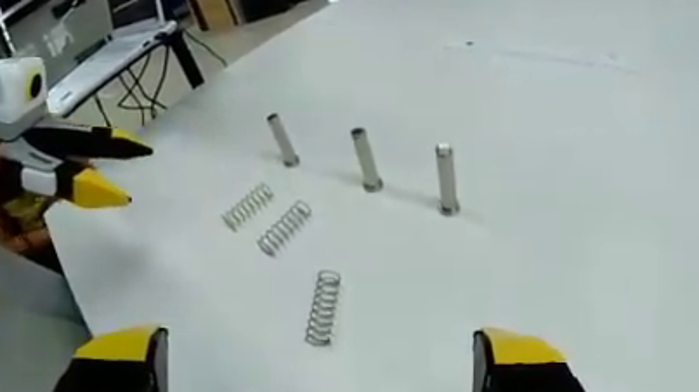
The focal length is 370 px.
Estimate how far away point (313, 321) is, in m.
0.23
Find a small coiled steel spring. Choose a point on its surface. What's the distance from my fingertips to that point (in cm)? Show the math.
Where the fingertips would meet: at (324, 344), depth ≈ 12.5 cm
Small coiled steel spring: at (261, 195), depth ≈ 35.9 cm
Ahead = object depth - fingertip depth = 35.9 - 12.5 = 23.4 cm
Right of the fingertips ≈ -5.6 cm
Down from the fingertips ≈ -4.3 cm
Straight-line distance = √(ahead² + right² + down²) = √(23.4² + (-5.6)² + (-4.3)²) = 24.4 cm
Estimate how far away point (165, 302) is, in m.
0.28
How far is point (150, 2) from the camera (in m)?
0.55
